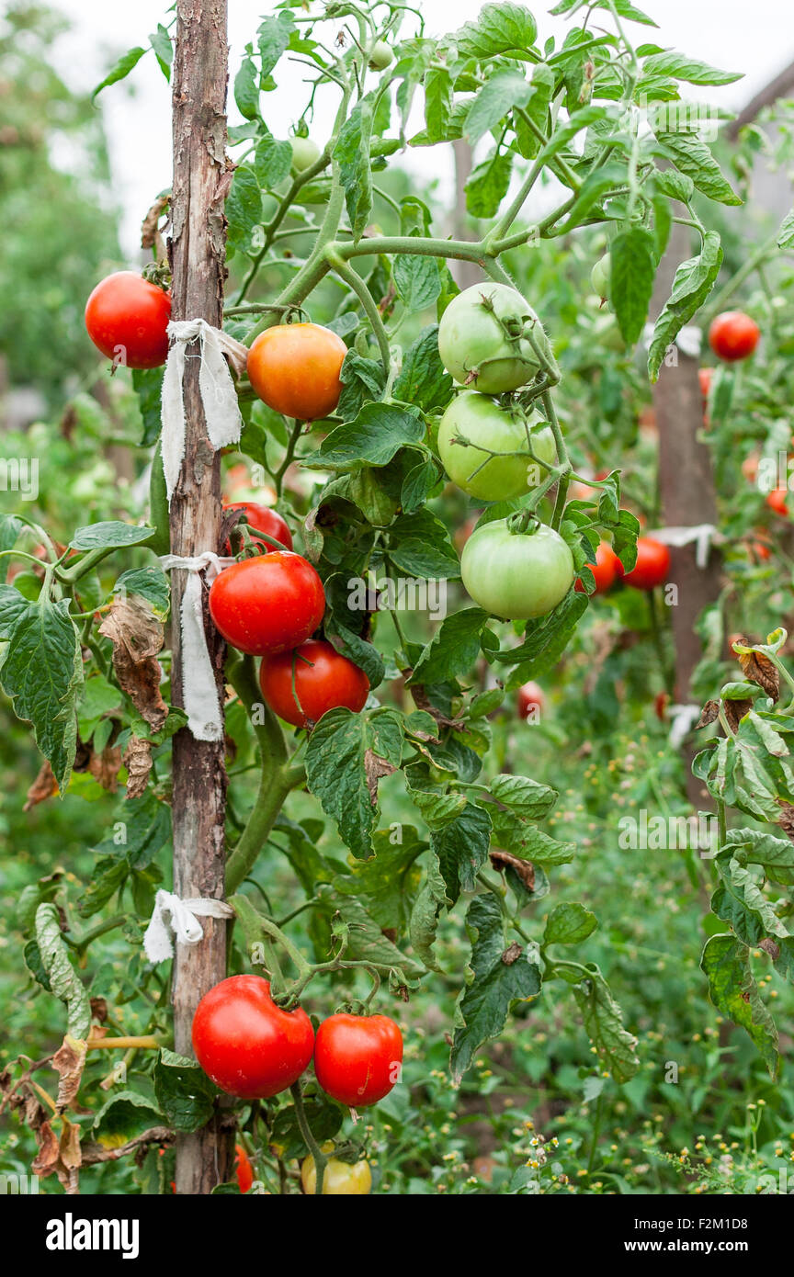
Prompt: Would you mind estimating how wide the red ripe tomato at (250, 1038) is in inches? Return JSON.
Response: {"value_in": 2.9}

Prompt: Give me the range from the camera to the red ripe tomato at (250, 1038). (Unit: inches) Return JSON.
Response: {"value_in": 32.7}

Prompt: The green unripe tomato at (516, 570): how wide in inches? Return JSON.
Response: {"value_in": 2.4}

Prompt: Report the longest visible dimension of the cluster of tomatoes at (499, 449). (Unit: inches) Return JSON.
Response: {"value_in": 7.2}

